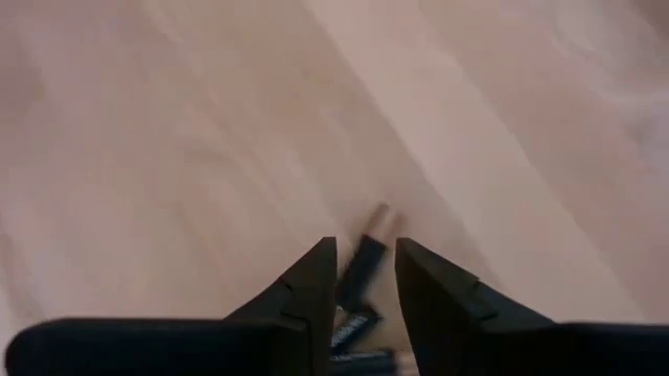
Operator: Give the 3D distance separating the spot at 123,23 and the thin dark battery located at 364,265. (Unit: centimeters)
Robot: 17.6
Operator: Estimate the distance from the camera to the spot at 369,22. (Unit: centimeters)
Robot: 17.3
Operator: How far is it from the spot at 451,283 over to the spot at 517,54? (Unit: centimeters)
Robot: 14.5
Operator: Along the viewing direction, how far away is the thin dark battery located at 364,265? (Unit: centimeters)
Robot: 14.2
